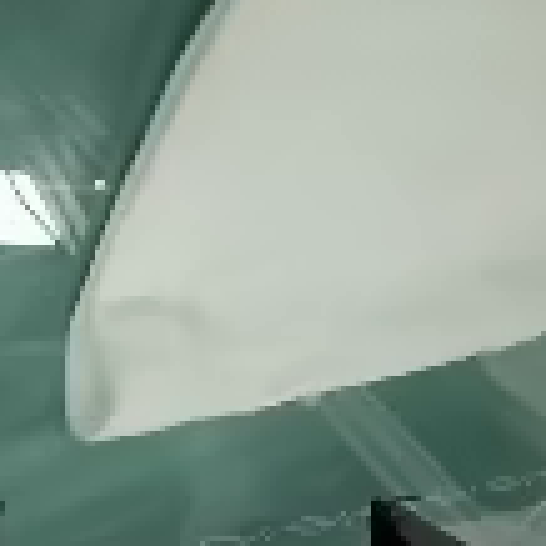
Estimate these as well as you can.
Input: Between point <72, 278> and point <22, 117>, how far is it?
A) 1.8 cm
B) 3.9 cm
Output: B
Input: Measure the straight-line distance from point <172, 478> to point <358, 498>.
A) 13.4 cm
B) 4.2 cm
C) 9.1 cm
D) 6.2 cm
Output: C
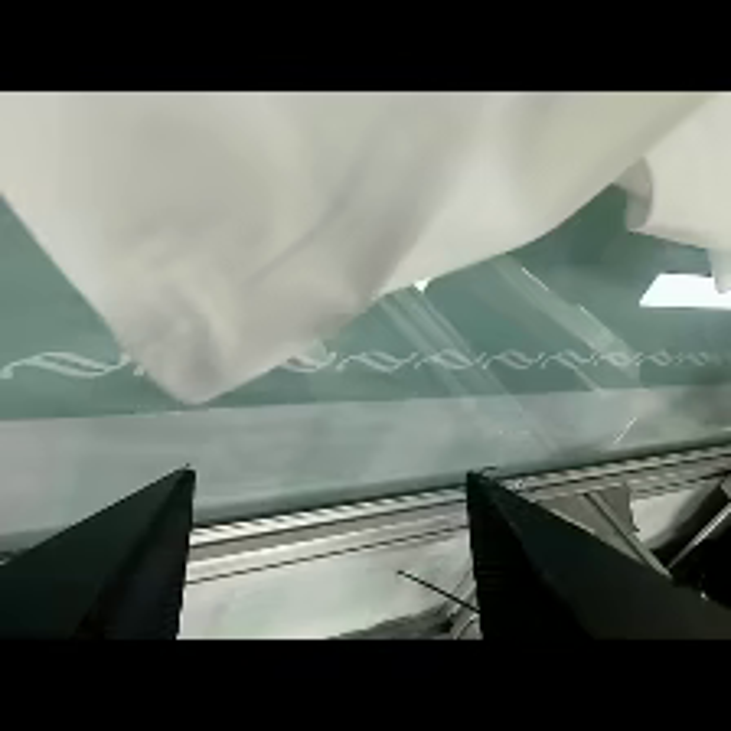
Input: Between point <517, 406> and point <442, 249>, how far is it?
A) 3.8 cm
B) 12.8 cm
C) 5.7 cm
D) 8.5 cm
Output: B
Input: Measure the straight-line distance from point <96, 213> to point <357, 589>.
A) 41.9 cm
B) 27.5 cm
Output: B
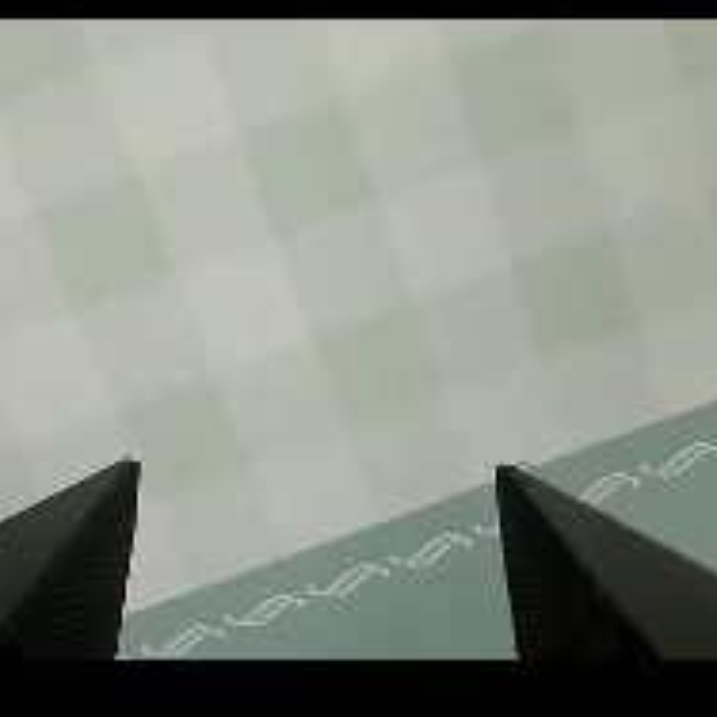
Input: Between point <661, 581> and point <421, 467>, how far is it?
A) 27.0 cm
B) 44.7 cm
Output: A
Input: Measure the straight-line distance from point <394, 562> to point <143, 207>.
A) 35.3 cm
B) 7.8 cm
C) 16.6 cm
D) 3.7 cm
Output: C
